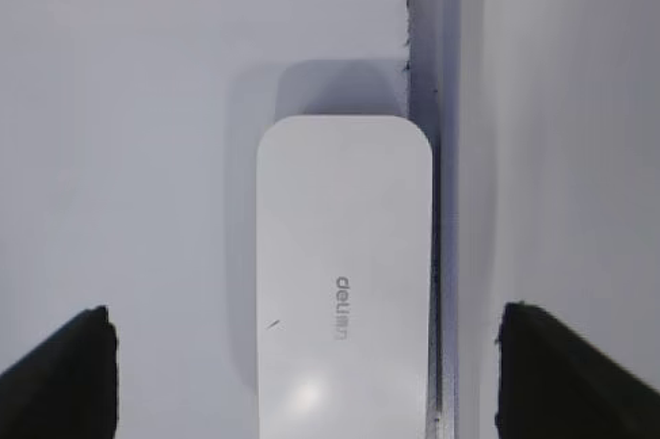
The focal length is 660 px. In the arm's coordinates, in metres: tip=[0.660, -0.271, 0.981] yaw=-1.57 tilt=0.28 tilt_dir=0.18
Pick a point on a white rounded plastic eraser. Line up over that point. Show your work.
White rounded plastic eraser: at (342, 179)
Going straight down, the gripper lands at: (314, 223)
Offset right in the image: about 0.010 m
Offset up in the image: about 0.017 m
Image right, in the arm's axes = (cos(yaw), sin(yaw)) = (cos(-1.57), sin(-1.57)) = (0.001, -1.000)
Image up, in the arm's axes = (-sin(yaw), cos(yaw)) = (1.000, 0.001)
Move = offset right * image right + offset up * image up = 0.010 * (0.001, -1.000) + 0.017 * (1.000, 0.001) = (0.017, -0.010) m
Target = tip + move = (0.660, -0.271) + (0.017, -0.010) = (0.677, -0.281) m
Distance to move = sqrt(0.017^2 + (-0.010)^2) = 0.01972 m
Lined up before the move (within 0.02 m)? 0.01972 < 0.02, so yes
